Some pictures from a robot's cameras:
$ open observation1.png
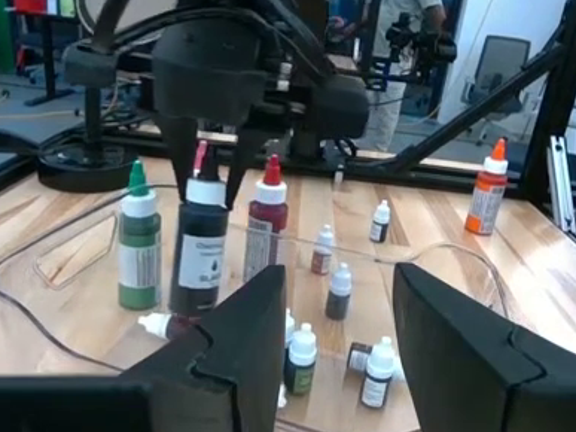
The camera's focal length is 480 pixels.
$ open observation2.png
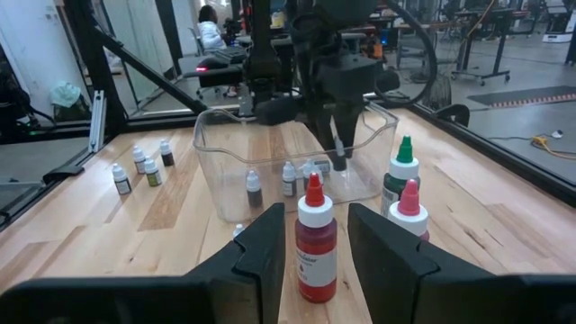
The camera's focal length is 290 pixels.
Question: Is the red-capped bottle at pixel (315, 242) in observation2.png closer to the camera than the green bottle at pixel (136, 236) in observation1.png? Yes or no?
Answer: Yes.

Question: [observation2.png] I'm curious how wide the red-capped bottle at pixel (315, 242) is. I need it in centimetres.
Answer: 3.3 centimetres.

